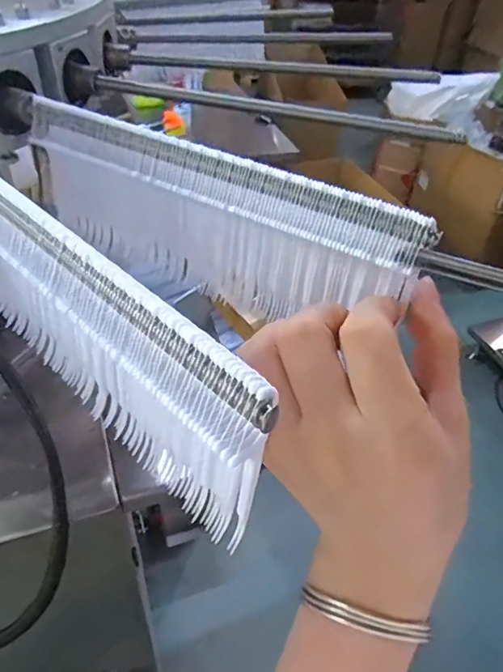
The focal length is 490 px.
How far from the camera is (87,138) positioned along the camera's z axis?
242mm

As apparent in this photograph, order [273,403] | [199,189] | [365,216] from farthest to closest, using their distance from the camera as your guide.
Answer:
1. [199,189]
2. [365,216]
3. [273,403]

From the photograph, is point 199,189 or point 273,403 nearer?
point 273,403

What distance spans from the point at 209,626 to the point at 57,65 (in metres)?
1.22

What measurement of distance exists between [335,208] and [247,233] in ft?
0.16

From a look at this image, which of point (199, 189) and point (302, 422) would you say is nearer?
point (302, 422)

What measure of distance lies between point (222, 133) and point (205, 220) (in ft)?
7.02

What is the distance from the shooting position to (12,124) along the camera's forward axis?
0.847ft

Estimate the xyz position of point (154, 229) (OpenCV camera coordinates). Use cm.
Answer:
(-5.1, -5.6, 25.6)

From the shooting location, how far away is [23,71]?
0.851 ft

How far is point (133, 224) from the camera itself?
10.27 inches

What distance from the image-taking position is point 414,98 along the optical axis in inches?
88.38

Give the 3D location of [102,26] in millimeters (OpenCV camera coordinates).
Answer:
(-98, -204, 322)

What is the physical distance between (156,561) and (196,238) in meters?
1.13

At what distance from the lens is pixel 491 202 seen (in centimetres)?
216.5

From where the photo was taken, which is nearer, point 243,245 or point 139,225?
point 243,245

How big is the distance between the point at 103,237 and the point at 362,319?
0.17 meters

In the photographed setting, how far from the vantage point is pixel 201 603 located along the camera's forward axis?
1.18 m

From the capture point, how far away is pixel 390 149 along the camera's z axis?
2.48m

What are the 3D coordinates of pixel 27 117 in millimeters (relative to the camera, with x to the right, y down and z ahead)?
(-116, -113, 253)

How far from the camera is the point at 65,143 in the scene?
0.810 ft

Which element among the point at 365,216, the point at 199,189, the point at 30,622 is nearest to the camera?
the point at 365,216

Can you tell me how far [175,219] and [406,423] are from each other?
150 mm
